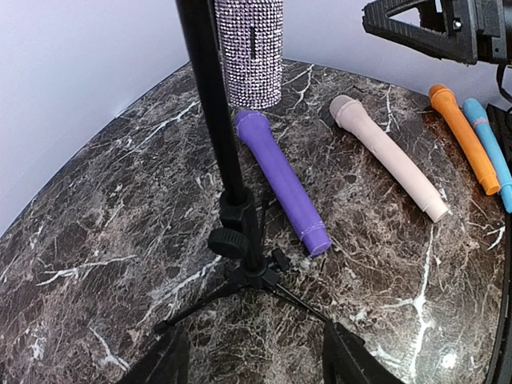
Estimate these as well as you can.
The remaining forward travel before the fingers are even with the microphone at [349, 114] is 32 cm.
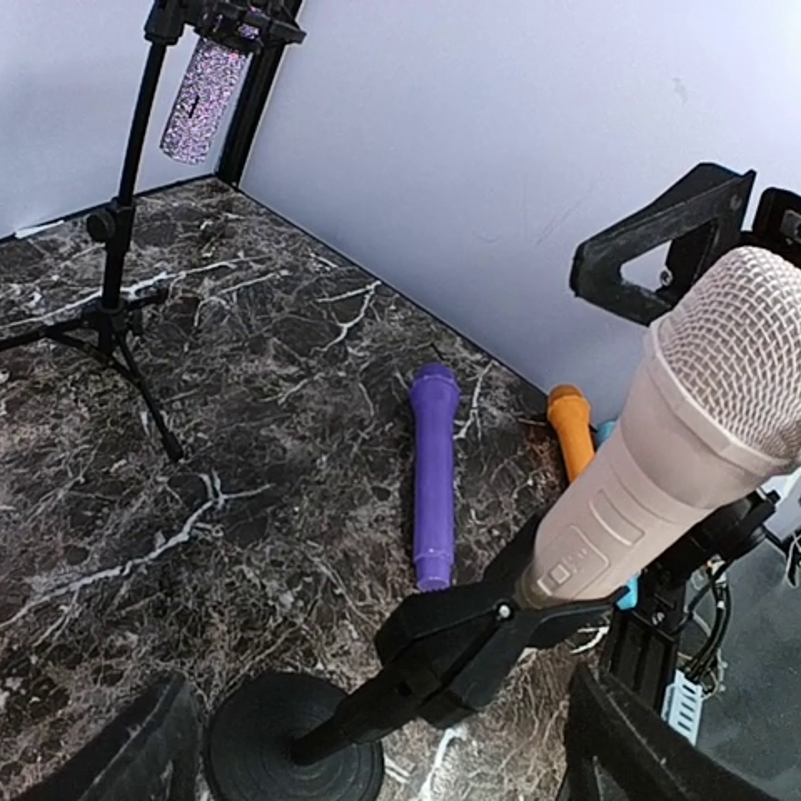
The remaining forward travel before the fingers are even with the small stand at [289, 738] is 13 cm.
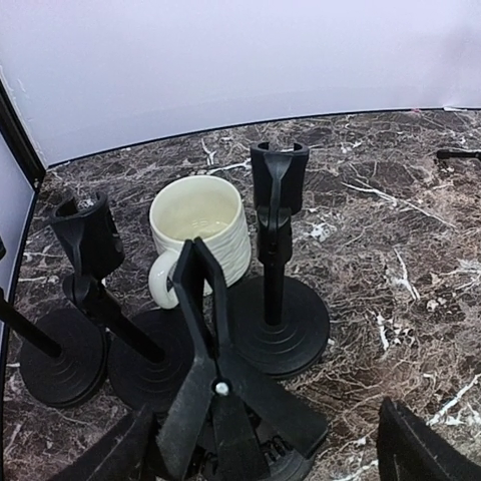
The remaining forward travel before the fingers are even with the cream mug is 28 cm.
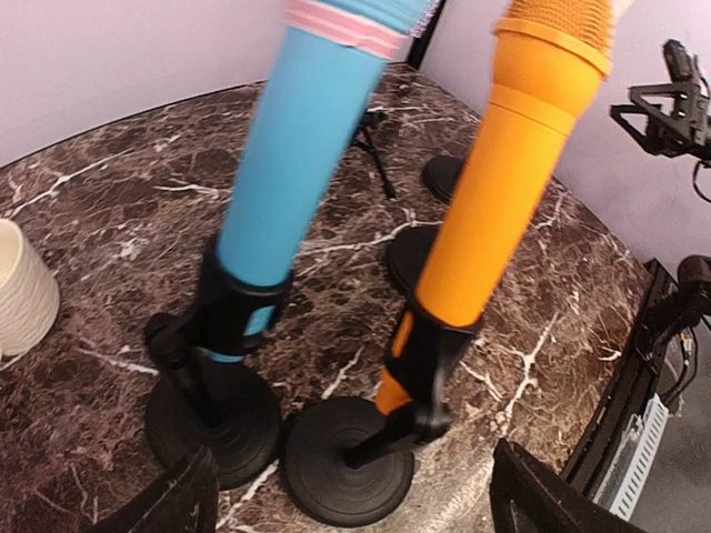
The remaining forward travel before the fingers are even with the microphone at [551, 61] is 6 cm.
